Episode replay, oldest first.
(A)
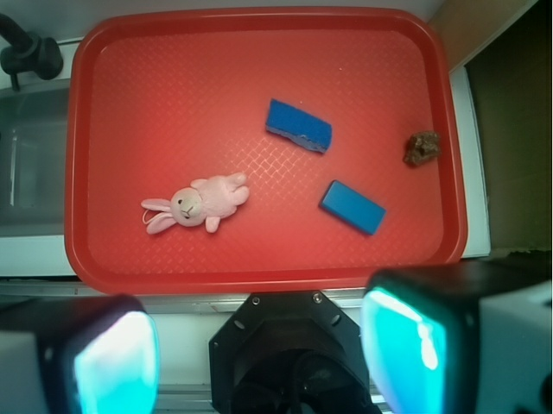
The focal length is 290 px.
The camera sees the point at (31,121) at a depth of 0.318 m.
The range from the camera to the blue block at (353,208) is 0.291 m.
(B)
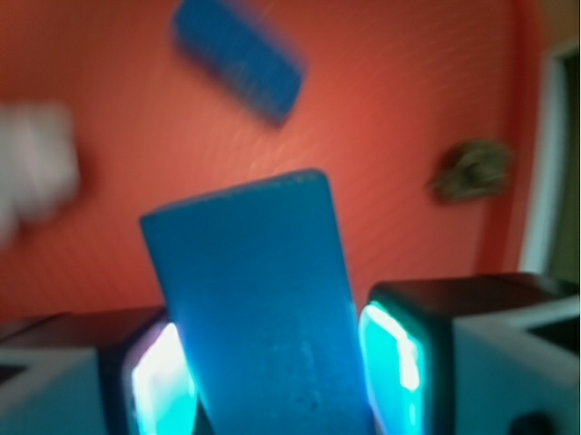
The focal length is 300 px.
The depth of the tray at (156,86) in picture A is 0.315 m.
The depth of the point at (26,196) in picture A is 0.311 m.
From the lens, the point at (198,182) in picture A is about 0.287 m away.
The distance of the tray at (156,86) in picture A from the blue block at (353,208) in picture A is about 0.254 m.
